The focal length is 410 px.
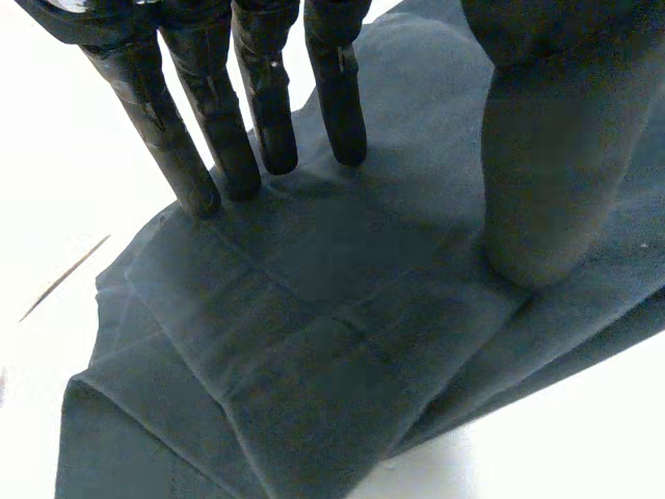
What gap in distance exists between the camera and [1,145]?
0.511 meters

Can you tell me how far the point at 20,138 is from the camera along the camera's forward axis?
51.7 cm
